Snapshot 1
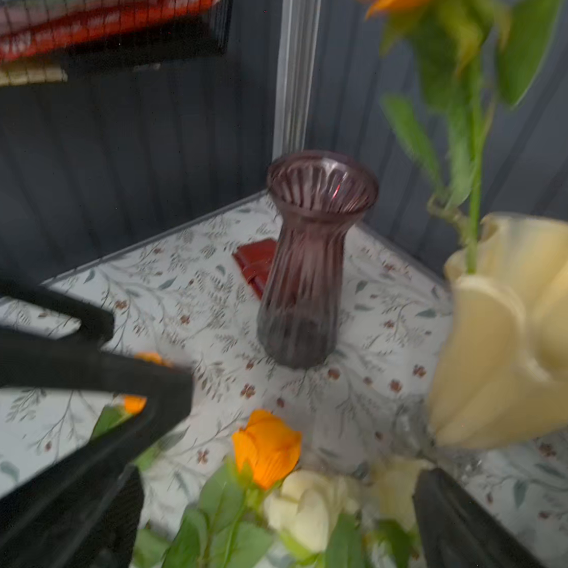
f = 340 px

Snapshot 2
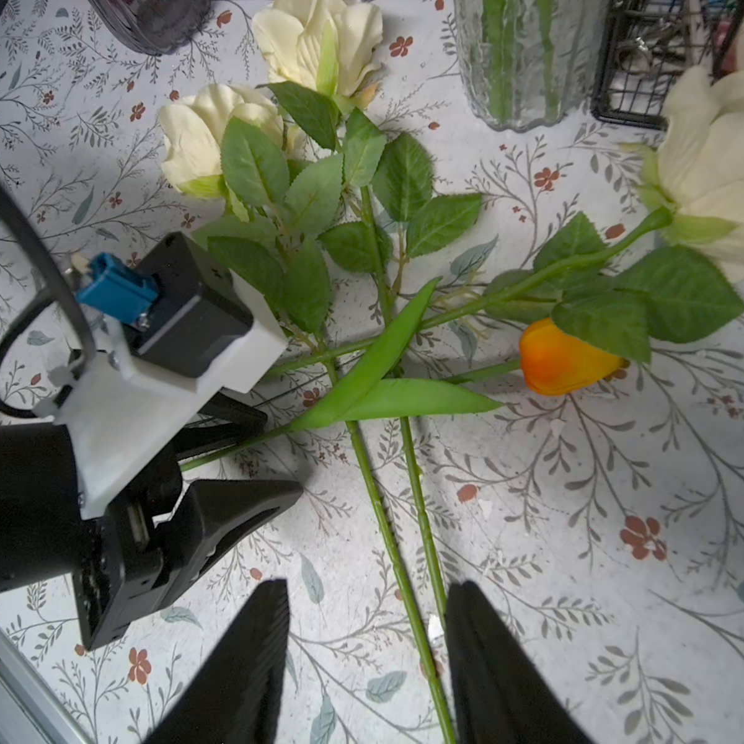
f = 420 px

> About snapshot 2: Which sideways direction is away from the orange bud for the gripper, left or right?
Left.
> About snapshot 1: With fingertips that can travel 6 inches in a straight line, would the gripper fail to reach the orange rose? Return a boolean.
True
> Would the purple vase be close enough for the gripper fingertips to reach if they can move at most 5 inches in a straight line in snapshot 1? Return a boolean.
False
